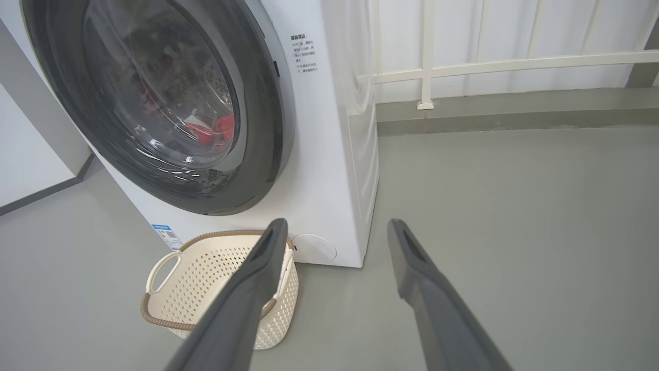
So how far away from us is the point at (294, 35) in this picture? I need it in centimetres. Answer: Roughly 31.8 cm.
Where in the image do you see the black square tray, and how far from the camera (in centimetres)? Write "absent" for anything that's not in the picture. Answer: absent
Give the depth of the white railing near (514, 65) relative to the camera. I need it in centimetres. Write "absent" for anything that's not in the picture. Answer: Roughly 99.0 cm.
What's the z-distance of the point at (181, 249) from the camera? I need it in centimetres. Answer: Roughly 58.3 cm.
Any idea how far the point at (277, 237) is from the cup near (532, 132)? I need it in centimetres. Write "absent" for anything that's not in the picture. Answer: absent
